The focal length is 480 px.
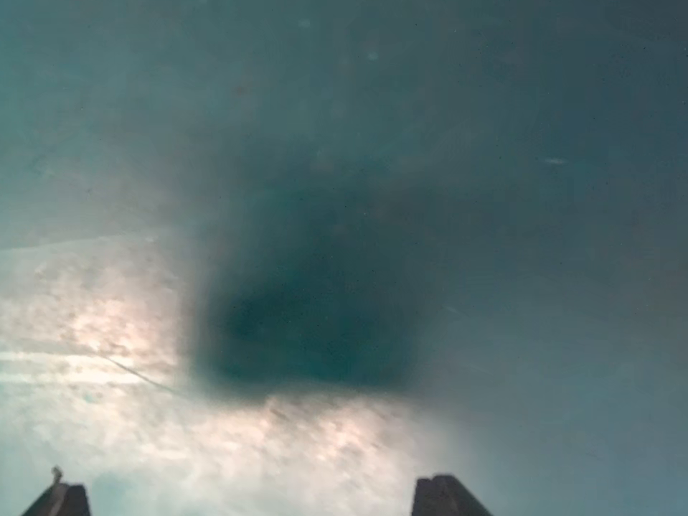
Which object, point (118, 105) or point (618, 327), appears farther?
point (618, 327)

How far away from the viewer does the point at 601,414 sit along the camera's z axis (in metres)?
0.155

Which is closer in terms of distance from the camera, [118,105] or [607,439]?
[118,105]

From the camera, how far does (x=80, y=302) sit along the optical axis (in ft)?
0.415

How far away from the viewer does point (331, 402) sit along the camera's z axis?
0.466ft

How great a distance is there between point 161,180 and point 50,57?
0.044 meters

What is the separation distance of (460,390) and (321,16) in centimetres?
10.4

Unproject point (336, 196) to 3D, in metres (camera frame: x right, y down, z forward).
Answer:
(-0.003, -0.016, 0.137)

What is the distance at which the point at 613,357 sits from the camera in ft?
0.505

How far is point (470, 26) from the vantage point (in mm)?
138

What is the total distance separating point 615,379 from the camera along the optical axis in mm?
155

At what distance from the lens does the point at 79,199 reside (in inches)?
4.86

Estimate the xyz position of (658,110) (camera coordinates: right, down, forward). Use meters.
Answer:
(0.080, -0.037, 0.149)

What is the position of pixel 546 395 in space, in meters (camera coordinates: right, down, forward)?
(0.054, 0.036, 0.152)

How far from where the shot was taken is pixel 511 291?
14.7 centimetres

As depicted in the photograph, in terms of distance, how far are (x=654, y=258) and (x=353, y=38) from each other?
99 millimetres

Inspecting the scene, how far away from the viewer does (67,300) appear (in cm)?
12.6

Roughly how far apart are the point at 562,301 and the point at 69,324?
5.47 inches

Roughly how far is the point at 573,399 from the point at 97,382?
0.445 feet

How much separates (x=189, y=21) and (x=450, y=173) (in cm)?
8.1
